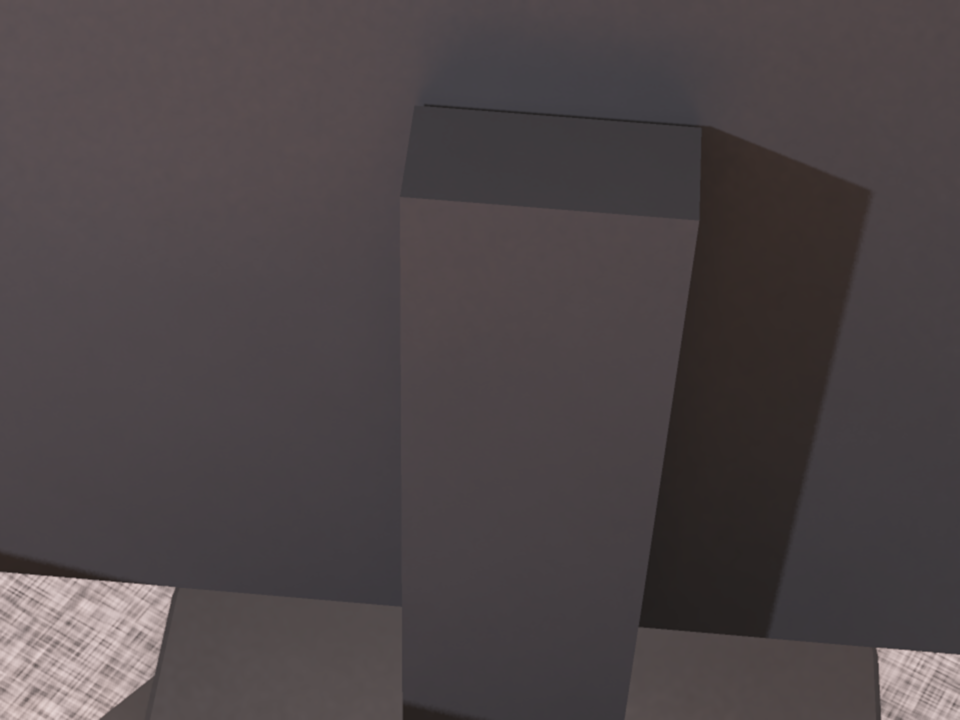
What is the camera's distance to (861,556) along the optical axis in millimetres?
497

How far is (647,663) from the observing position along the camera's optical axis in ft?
2.084

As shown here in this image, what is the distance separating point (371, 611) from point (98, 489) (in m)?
0.161

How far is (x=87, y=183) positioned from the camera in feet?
1.391

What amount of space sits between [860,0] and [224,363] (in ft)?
0.551

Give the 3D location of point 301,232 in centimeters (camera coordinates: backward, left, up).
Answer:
(-43.0, 3.7, 2.6)

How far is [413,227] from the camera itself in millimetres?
388

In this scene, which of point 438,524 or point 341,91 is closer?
point 341,91

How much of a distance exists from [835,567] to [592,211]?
0.157 metres

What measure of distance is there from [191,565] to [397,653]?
4.99 inches

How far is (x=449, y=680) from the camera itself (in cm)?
50.5

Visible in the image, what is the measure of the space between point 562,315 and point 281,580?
0.505 feet

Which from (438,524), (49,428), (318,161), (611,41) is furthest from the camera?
(49,428)

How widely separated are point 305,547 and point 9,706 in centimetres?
16.5

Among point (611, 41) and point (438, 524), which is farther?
point (438, 524)

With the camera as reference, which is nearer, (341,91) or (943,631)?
(341,91)

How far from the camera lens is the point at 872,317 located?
434mm

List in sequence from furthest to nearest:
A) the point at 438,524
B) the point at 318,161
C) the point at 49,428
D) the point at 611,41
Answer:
the point at 49,428
the point at 438,524
the point at 318,161
the point at 611,41

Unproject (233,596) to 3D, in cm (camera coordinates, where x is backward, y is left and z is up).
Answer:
(-64.7, 7.7, -7.4)

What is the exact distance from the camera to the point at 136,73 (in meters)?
0.400

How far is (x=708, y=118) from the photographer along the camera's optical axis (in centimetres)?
39.6

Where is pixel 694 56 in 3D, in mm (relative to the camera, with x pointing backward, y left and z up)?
(-385, -40, 56)

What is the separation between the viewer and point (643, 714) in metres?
0.623
